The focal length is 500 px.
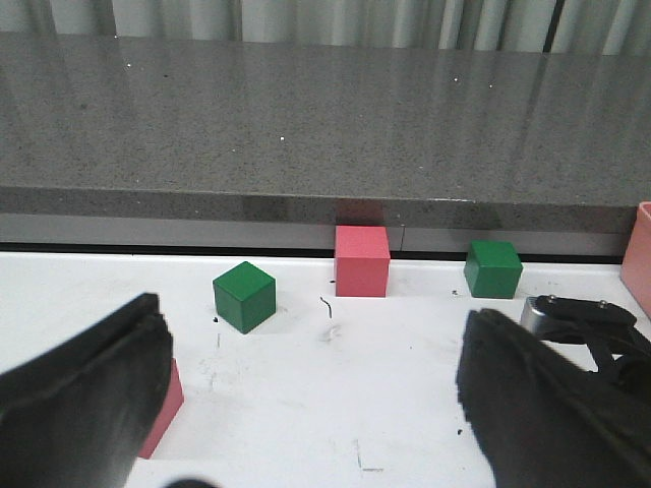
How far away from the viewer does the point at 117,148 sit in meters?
0.665

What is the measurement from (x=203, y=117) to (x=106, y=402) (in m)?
0.715

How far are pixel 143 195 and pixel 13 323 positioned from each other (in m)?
0.190

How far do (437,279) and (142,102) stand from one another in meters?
0.534

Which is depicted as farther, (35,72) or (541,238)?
(35,72)

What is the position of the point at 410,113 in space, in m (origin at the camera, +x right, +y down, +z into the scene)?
(0.135, -0.173, 0.799)

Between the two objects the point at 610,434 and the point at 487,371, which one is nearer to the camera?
the point at 610,434

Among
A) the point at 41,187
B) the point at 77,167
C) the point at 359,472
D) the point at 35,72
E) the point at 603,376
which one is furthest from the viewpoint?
the point at 35,72

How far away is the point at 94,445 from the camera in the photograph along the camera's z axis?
8.1 cm

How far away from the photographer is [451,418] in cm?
45.4

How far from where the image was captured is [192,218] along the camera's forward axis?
60.9cm

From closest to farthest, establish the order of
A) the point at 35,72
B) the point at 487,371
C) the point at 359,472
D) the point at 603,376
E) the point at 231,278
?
the point at 487,371
the point at 603,376
the point at 359,472
the point at 231,278
the point at 35,72

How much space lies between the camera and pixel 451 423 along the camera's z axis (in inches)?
17.74

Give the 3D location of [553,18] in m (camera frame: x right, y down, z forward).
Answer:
(0.496, -0.441, 1.097)

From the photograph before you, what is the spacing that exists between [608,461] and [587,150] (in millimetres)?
728

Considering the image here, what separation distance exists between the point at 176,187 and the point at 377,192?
239mm

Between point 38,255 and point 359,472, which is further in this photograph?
point 38,255

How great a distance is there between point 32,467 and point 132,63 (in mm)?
999

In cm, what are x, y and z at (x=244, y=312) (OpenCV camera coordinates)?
(-8.4, 9.4, 51.4)

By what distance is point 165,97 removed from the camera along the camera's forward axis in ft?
2.693

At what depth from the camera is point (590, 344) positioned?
0.338 m

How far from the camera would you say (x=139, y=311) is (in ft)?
0.324

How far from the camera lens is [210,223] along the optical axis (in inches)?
24.15
